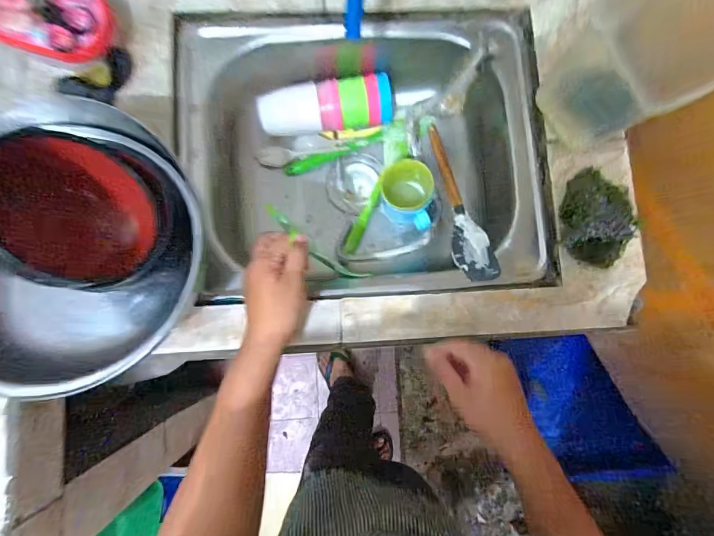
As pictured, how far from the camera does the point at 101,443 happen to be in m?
0.622

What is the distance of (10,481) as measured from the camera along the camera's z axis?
45.4cm

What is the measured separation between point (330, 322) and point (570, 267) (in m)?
0.315

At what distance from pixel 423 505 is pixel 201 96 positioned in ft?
2.602

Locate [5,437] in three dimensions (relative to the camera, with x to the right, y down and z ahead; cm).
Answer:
(-41.5, 20.0, 45.0)

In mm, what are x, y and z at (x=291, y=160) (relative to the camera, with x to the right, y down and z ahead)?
(-113, -185, 661)

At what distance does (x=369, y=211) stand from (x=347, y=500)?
538mm

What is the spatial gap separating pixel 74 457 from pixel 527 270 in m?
0.695

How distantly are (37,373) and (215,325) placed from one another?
0.609 ft

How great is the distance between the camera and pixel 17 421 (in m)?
0.464

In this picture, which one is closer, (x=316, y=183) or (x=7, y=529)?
(x=7, y=529)

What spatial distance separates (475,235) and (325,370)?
824mm

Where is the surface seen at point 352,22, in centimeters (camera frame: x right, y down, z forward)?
(-0.5, -24.7, 38.5)

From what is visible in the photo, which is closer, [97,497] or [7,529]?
[7,529]

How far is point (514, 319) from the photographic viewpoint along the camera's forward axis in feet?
1.607

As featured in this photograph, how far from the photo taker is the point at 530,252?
1.702 feet

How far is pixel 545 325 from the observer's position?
19.45 inches

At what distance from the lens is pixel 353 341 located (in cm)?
48.0

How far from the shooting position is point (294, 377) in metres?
1.250

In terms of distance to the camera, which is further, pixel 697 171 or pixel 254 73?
pixel 697 171

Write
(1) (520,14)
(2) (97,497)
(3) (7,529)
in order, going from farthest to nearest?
(2) (97,497), (1) (520,14), (3) (7,529)

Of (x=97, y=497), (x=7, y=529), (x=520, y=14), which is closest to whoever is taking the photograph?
(x=7, y=529)

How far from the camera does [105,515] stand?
24.13 inches
